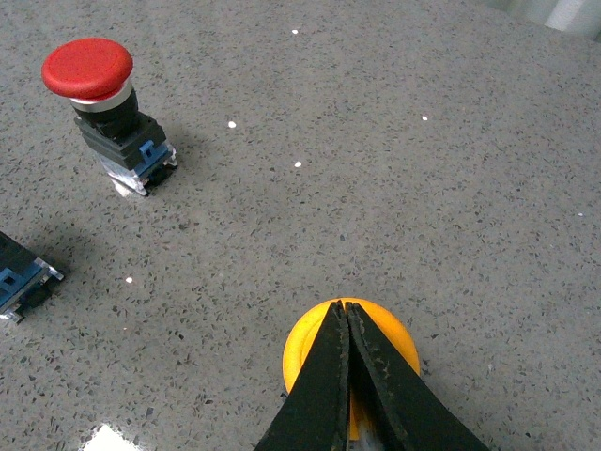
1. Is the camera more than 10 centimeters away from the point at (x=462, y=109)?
yes
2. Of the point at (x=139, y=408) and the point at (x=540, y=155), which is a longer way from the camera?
the point at (x=540, y=155)
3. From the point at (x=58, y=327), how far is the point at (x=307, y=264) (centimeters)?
12.8 centimeters
